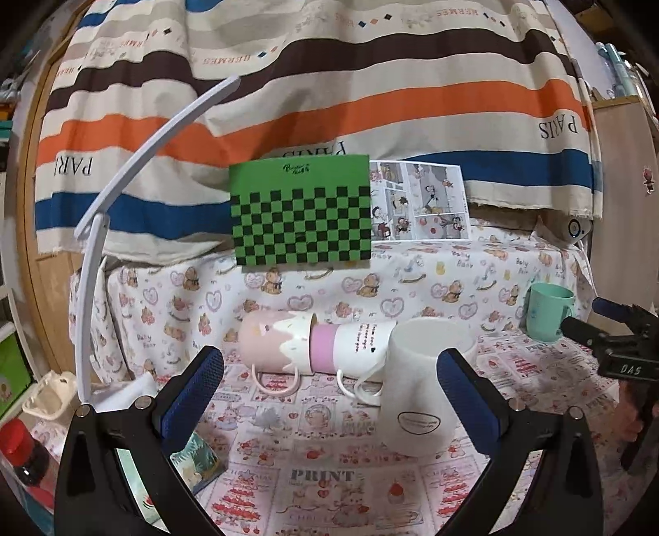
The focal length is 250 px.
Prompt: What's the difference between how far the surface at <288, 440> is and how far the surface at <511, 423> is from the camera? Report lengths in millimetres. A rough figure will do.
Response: 150 millimeters

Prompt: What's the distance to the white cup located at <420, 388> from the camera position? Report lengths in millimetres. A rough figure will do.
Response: 160 millimeters

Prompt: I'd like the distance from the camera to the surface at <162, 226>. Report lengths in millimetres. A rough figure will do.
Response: 326 millimeters

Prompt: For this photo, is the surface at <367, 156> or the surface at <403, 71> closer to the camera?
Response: The surface at <367, 156>

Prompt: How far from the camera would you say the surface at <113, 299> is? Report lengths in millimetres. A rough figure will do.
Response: 323 millimeters

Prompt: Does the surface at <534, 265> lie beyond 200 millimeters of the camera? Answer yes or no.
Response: Yes

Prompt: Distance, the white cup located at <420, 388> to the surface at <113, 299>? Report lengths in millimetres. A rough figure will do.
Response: 471 millimeters

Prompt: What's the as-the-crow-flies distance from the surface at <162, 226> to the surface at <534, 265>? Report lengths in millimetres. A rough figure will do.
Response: 618 millimeters

